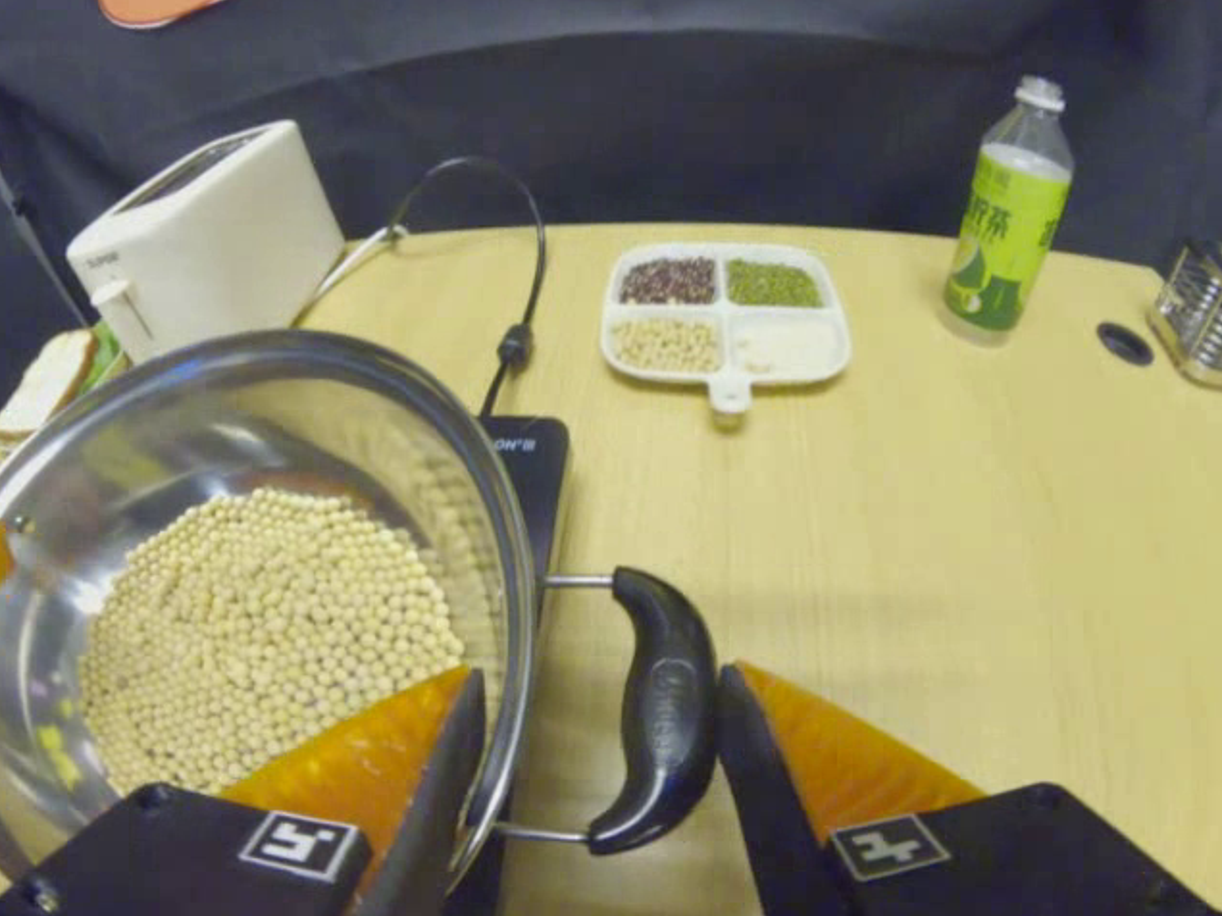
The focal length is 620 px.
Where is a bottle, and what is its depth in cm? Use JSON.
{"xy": [1022, 158], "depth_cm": 26.8}
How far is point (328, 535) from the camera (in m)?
0.234
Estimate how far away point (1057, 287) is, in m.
0.423
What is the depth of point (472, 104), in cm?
52.2
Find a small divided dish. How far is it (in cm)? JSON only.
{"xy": [774, 345], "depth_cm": 37.1}
